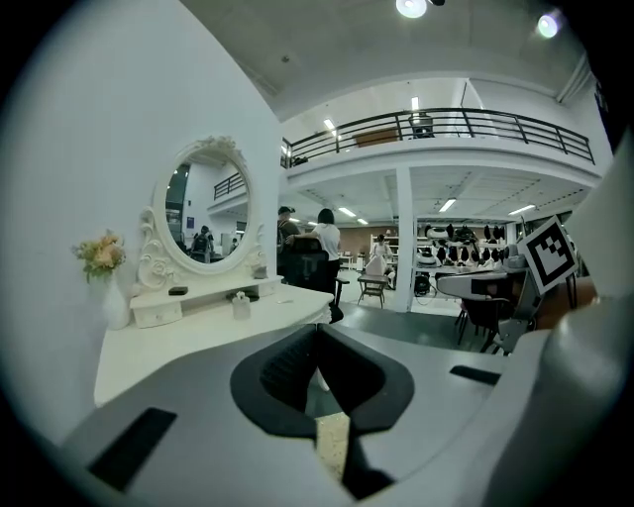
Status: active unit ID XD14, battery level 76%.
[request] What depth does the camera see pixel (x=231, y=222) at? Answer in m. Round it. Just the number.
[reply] 0.81
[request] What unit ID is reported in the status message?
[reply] XD14.
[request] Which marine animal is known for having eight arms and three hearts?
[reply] The octopus.
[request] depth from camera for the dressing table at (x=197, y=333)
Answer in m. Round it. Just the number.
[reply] 0.41
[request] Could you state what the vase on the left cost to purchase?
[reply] Its price cannot be determined from the photograph.
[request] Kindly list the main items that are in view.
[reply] A dressing table, an oval mirror, a vase of flowers, chairs, people, a railing, ceiling lights, shelving and a black-and-white square marker are in view.
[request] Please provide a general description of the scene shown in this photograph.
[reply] The photograph shows a wide-angle view of a bright, open indoor space with a white dressing table and an ornate oval mirror against a wall on the left. Behind it, several people are visible near chairs and shelving, beneath an upper level with a dark railing. Dark gripper jaws occupy the lower foreground.
